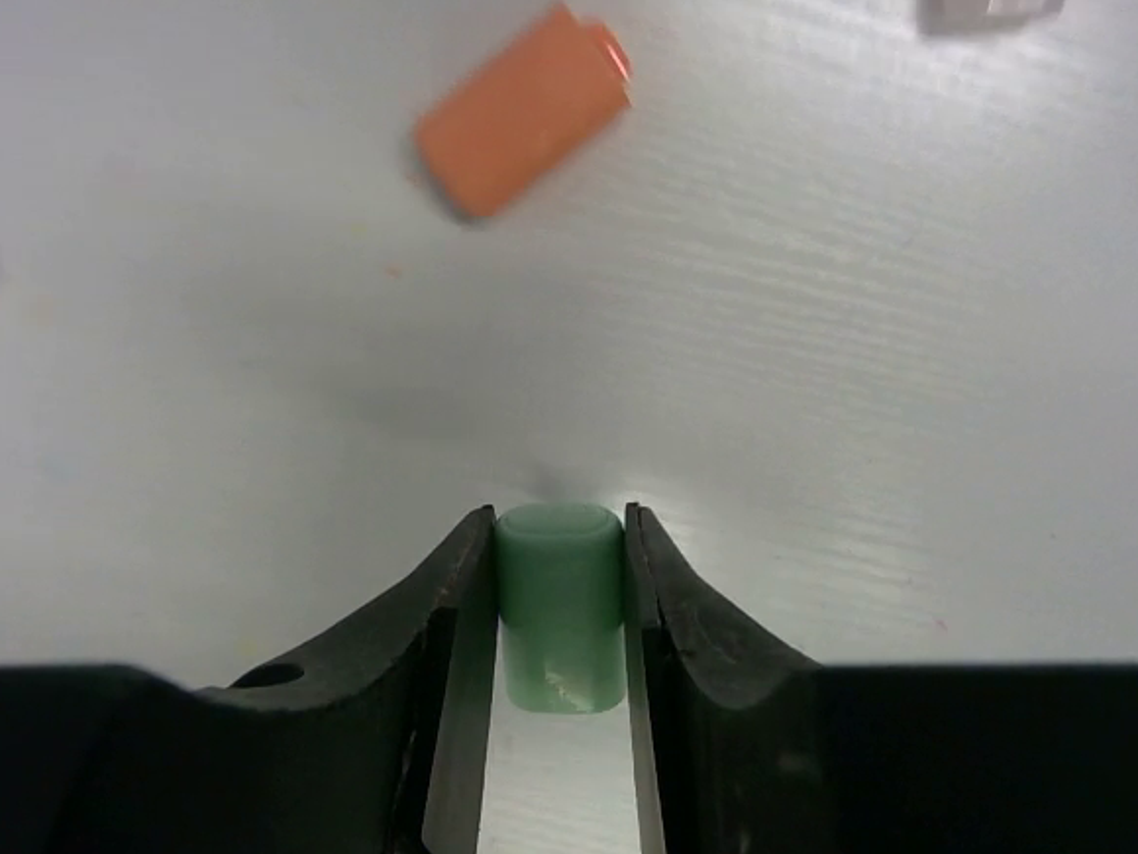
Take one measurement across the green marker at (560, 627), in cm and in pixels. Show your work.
True span ≈ 4.0 cm
Opposite edges: (559, 505), (562, 711)
Span in the image = sqrt((562 - 559)^2 + (711 - 505)^2) = 206 px
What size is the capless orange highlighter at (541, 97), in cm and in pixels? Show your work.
True span ≈ 4.4 cm
Opposite edges: (439, 183), (613, 37)
Span in the image = sqrt((613 - 439)^2 + (183 - 37)^2) = 227 px
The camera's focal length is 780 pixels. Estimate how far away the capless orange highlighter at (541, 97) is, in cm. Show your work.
Depth = focal length * true span / span in the image = 780 * 4.4 / 227 = 15.1 cm
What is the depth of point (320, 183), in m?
0.170
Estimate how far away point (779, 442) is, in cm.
18.7
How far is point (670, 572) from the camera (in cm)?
10.8
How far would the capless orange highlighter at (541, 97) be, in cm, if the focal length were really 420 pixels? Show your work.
Depth = focal length * true span / span in the image = 420 * 4.4 / 227 = 8.1 cm
